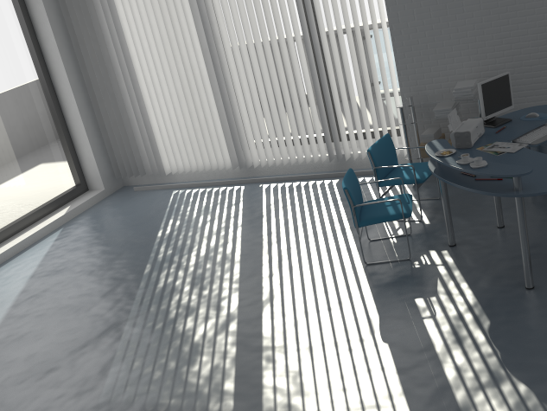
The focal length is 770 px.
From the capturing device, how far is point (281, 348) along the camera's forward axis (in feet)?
17.8

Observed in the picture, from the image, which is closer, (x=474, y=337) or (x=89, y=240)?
(x=474, y=337)

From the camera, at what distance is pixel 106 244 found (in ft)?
27.6

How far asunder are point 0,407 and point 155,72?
4988 millimetres

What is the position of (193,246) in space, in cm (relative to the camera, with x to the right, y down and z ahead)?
(-81, 41, 776)

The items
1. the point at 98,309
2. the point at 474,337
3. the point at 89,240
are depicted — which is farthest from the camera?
the point at 89,240

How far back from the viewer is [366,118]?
8.52 meters

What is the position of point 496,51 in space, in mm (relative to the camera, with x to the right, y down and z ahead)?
(2192, -1513, 7481)

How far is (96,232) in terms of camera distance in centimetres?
890

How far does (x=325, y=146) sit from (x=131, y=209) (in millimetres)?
2468

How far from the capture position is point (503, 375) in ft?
14.7

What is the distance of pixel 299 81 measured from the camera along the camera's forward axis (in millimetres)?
8658

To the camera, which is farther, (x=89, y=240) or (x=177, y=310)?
(x=89, y=240)

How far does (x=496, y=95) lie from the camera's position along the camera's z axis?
6.56m

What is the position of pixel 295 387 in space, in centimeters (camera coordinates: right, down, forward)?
(14, 117, 492)

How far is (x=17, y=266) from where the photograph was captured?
840 centimetres

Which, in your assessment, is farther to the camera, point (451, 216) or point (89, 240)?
point (89, 240)

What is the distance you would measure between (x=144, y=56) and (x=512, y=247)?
519 cm

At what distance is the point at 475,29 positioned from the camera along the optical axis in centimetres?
749

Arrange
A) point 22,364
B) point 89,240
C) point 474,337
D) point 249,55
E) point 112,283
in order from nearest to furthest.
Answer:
point 474,337 → point 22,364 → point 112,283 → point 89,240 → point 249,55

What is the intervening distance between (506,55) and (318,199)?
241 cm

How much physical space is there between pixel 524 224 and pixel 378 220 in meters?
1.35

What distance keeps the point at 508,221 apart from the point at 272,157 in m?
3.48
